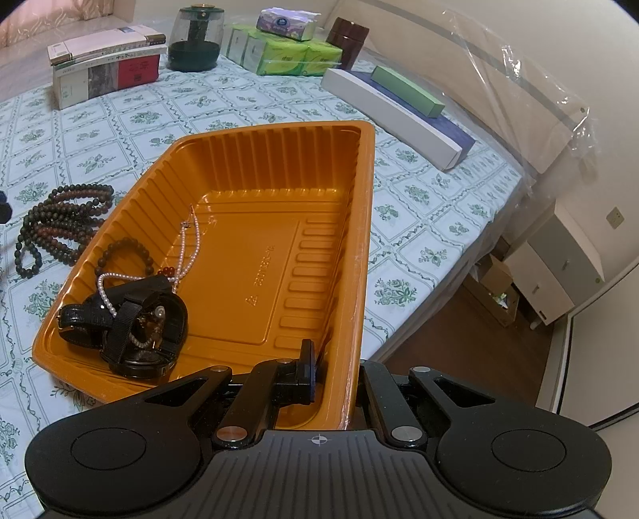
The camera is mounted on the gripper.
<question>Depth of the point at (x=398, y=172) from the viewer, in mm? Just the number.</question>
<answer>471</answer>
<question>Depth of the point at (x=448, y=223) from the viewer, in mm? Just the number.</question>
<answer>432</answer>
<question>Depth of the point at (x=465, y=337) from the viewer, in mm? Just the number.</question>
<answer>1052</answer>
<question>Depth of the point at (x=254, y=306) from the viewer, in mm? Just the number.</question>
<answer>208</answer>
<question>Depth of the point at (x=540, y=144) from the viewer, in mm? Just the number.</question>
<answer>1015</answer>
